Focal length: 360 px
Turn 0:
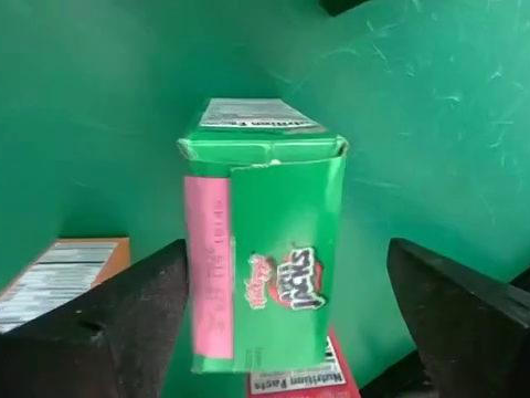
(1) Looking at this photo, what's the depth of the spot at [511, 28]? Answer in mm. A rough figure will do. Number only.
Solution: 201
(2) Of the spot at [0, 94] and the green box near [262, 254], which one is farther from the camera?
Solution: spot at [0, 94]
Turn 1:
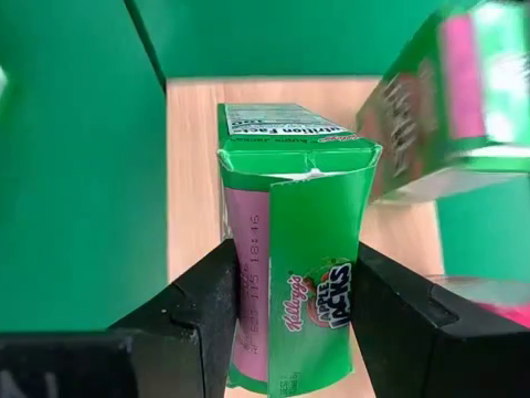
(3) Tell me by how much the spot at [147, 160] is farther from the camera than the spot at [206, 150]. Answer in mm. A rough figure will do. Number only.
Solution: 42
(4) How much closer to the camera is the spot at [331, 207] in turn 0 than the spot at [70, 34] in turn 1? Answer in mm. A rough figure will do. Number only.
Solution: 220
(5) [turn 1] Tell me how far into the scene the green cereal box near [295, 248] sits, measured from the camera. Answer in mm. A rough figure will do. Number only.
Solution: 83
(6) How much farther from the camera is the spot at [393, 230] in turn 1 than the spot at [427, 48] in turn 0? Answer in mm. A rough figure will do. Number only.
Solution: 58
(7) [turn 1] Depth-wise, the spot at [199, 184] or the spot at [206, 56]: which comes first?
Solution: spot at [199, 184]
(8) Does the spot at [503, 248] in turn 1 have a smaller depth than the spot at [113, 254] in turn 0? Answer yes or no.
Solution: no
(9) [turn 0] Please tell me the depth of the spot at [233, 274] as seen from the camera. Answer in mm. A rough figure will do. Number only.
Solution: 98
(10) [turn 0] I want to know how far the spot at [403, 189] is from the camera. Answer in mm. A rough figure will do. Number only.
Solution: 228
